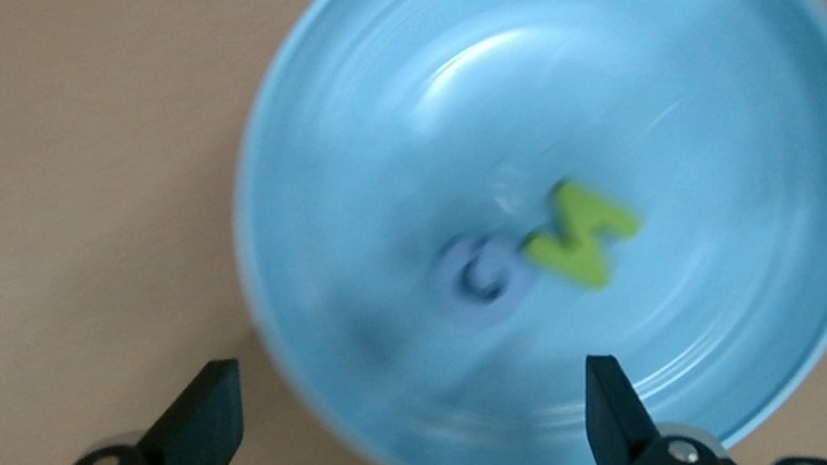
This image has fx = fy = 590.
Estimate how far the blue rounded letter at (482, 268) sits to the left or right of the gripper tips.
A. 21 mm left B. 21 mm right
B
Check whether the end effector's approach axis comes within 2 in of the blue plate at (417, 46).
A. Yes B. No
B
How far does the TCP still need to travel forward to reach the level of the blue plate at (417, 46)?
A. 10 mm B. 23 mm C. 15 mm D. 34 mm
D
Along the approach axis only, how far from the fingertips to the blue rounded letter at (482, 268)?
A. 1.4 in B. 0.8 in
A
